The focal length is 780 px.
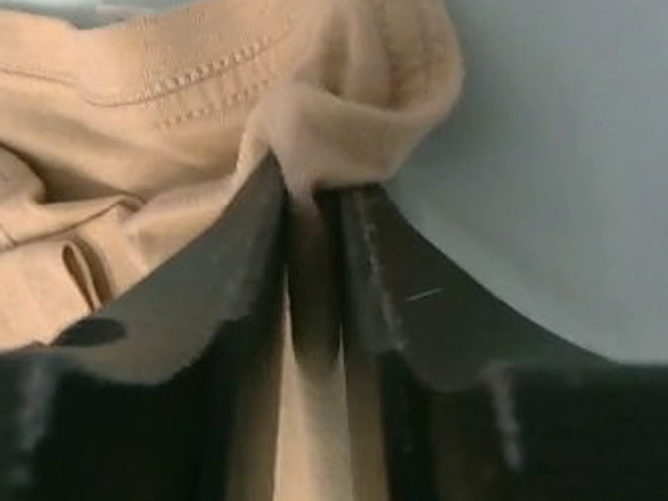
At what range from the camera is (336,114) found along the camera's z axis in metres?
0.13

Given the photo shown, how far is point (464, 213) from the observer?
7.17 inches

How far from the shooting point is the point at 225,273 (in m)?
0.09

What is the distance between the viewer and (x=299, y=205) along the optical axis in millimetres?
130

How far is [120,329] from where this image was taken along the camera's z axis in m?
0.08

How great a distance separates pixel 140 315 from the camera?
82mm

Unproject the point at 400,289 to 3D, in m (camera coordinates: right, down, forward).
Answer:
(0.008, 0.005, 0.091)

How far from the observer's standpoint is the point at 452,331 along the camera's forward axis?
7.9cm

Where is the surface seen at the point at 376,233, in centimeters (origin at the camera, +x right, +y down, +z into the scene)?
(0.6, -0.2, 10.8)

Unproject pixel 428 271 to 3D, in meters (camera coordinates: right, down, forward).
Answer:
(0.012, 0.003, 0.097)

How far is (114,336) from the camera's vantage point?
75mm

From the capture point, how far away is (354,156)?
13.1 centimetres
